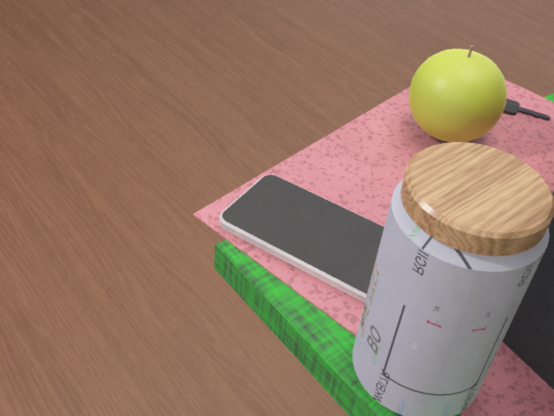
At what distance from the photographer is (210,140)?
1.801 meters

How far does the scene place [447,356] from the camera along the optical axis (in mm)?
369

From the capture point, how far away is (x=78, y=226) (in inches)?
59.94

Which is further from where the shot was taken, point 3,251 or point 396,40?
point 396,40

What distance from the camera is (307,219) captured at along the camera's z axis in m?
0.527

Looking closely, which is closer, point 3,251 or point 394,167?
point 394,167

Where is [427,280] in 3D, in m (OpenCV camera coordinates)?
(0.073, 0.035, 0.342)

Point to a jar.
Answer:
(449,276)

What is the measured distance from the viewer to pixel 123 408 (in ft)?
3.937

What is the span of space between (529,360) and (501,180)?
0.522 feet

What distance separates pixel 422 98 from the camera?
1.971 feet

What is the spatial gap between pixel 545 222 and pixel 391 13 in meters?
2.256

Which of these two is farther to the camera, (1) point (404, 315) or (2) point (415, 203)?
(1) point (404, 315)

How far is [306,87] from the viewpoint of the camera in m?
2.040

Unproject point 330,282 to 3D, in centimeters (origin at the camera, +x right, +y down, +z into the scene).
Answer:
(3.7, 5.1, 48.6)

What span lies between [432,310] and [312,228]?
0.591 feet

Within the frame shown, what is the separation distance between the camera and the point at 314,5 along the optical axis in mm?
2452

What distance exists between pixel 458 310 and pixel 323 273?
0.500 feet
